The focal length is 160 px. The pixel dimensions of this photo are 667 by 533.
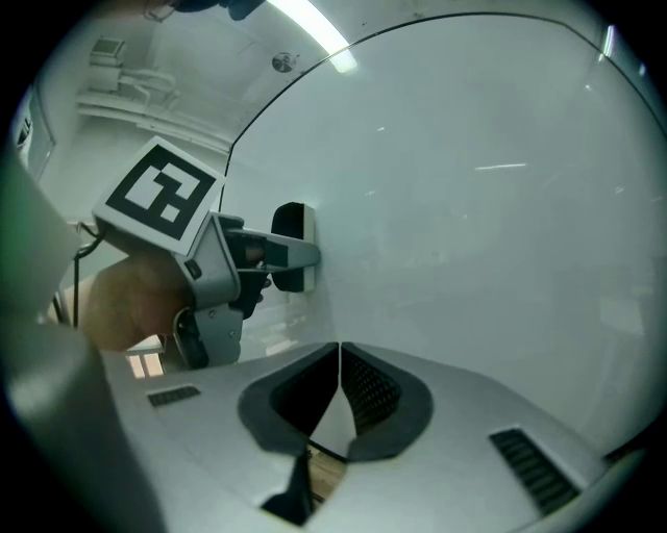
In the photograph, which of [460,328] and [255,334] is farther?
[255,334]

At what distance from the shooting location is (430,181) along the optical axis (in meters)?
0.12

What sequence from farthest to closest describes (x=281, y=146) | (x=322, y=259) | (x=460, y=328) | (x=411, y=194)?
(x=281, y=146) > (x=322, y=259) > (x=411, y=194) > (x=460, y=328)

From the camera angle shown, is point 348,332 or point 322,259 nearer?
point 348,332

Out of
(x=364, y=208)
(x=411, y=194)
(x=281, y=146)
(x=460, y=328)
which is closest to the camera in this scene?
(x=460, y=328)

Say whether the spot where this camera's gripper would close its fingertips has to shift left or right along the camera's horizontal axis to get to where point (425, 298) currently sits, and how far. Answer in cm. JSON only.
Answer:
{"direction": "right", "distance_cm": 8.5}

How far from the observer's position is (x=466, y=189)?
0.11 metres

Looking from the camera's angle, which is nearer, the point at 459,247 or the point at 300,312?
the point at 459,247

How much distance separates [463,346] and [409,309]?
0.191 feet

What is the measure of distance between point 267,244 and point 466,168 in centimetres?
18.5

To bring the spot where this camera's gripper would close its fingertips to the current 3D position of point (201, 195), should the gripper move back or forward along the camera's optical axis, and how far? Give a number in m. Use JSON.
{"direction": "back", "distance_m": 0.034}

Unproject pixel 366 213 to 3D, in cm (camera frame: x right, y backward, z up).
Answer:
(3.2, -15.9, 5.3)

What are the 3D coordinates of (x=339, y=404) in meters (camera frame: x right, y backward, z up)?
(0.004, -0.157, -0.174)

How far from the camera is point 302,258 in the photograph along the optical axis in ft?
0.49

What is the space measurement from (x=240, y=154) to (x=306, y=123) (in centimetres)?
31.9

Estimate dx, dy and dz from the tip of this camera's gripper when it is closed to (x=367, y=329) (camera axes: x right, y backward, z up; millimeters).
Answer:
(39, -46, -13)

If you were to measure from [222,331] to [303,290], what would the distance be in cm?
9.5

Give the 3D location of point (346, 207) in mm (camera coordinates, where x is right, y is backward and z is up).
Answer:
(12, -173, 65)

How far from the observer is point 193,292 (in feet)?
0.22

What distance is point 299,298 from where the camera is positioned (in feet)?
0.68

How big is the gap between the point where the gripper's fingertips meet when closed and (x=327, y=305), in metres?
0.07

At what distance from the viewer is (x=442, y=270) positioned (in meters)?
0.12

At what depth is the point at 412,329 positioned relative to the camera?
0.13 m

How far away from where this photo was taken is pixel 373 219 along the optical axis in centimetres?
15.5

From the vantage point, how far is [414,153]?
13.1 cm

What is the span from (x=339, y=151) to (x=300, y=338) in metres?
0.26

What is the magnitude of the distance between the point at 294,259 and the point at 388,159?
144 millimetres
